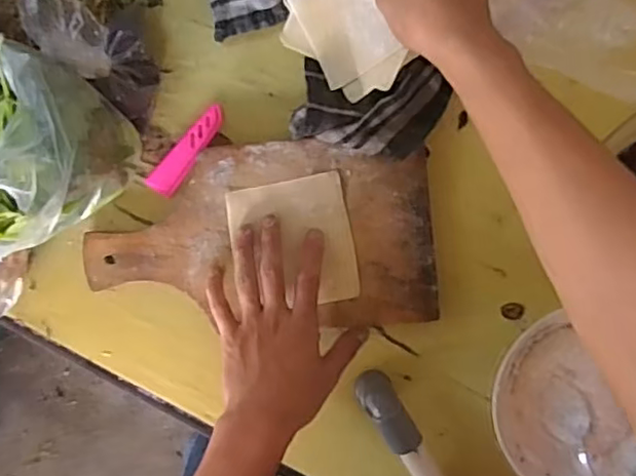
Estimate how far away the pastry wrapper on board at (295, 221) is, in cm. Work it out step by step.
Endpoints: (297, 178), (323, 306)
Real size: about 11.2 cm
Size in the image = sqrt((323 - 297)^2 + (306 - 178)^2) = 131 px
Focal length: about 650 px
Distance from the camera = focal length * real size / size in the image = 650 * 11.2 / 131 = 55.6 cm
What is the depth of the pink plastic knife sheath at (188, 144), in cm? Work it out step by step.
Endpoints: (221, 109), (153, 191)
Real size: about 9.2 cm
Size in the image = sqrt((221 - 153)^2 + (191 - 109)^2) = 107 px
Distance from the camera = focal length * real size / size in the image = 650 * 9.2 / 107 = 55.9 cm
